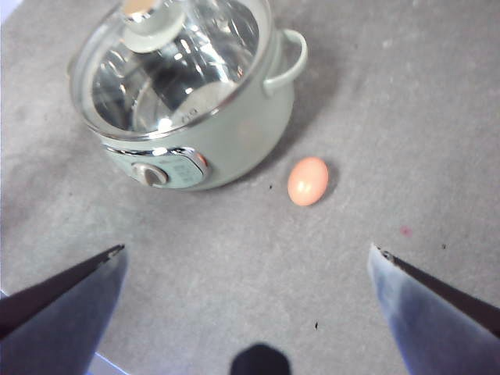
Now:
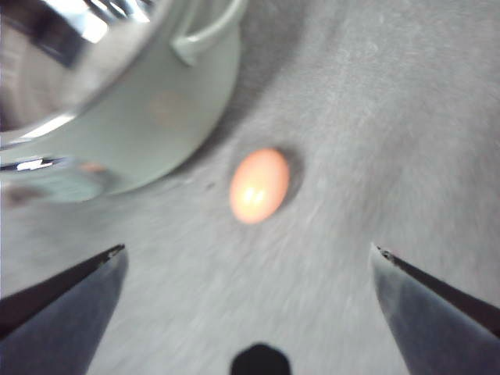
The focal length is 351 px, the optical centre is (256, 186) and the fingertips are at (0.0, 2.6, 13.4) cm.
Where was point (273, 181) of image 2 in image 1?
[318, 177]
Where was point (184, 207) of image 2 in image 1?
[251, 201]
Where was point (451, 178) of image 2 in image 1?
[444, 177]
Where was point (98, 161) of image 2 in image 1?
[206, 155]
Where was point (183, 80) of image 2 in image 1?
[263, 107]
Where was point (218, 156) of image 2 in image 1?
[276, 167]
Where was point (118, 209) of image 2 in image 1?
[205, 203]
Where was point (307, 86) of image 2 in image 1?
[340, 121]
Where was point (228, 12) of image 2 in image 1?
[296, 66]
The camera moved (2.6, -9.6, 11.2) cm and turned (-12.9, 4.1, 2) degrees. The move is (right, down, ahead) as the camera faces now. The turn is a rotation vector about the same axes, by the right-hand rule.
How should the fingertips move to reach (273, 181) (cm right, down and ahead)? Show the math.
Same point in image 1: (318, 177)
Lens distortion: small
Corrected for the turn = (318, 177) rotated by (12.9, -4.1, -2) degrees = (292, 95)
Shift in y = 95 − 181 = -86 px
Pixels from centre = 95 − 186 = -91 px
Depth = (focal length × move down − pixels from centre × move ahead) ÷ shift = (351 × (-9.6) − (-91) × 11.2) ÷ (-86) = (-3369.6 − (-1019.2)) ÷ (-86) = -2350.4 ÷ (-86) = 27.3 cm
Right of the camera = (x − centre x) × depth ÷ focal length = (273 − 256) × 27.3 ÷ 351 = 1.3 cm
Down from the camera = (y − centre y) × depth ÷ focal length = (181 − 186) × 27.3 ÷ 351 = -0.4 cm
From the fingertips = (right, down, depth) − fingertips = (1.3, -0.4, 27.3) − (0.0, 2.6, 13.4) = (1.3, -3.0, 13.9) cm
Between the fingers? no
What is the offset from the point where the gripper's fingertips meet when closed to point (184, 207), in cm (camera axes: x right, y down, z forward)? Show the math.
Same point in image 1: (251, 201)
Lens distortion: small
Corrected for the turn = (251, 201) rotated by (12.9, -4.1, -2) degrees = (225, 122)
Shift in y = 122 − 207 = -85 px
Pixels from centre = 122 − 186 = -64 px
Depth = (focal length × move down − pixels from centre × move ahead) ÷ shift = (351 × (-9.6) − (-64) × 11.2) ÷ (-85) = (-3369.6 − (-716.8)) ÷ (-85) = -2652.8 ÷ (-85) = 31.2 cm
Right of the camera = (x − centre x) × depth ÷ focal length = (184 − 256) × 31.2 ÷ 351 = -6.4 cm
Down from the camera = (y − centre y) × depth ÷ focal length = (207 − 186) × 31.2 ÷ 351 = 1.9 cm
From the fingertips = (right, down, depth) − fingertips = (-6.4, 1.9, 31.2) − (0.0, 2.6, 13.4) = (-6.4, -0.7, 17.8) cm
Between the fingers? no
